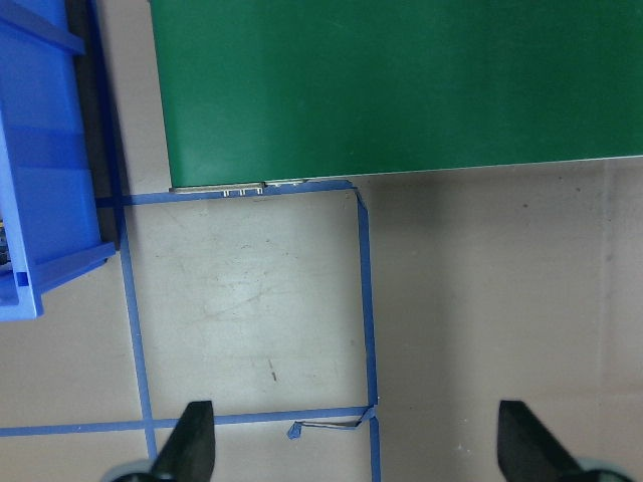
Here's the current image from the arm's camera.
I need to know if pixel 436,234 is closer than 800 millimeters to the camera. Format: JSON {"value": true}
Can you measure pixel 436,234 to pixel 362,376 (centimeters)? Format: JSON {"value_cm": 16.7}
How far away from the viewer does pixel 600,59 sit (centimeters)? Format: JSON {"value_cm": 37.4}
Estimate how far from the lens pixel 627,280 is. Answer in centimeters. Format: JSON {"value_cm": 47.5}
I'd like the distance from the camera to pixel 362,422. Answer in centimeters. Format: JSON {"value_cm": 49.8}
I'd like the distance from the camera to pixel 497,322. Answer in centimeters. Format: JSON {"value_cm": 48.1}
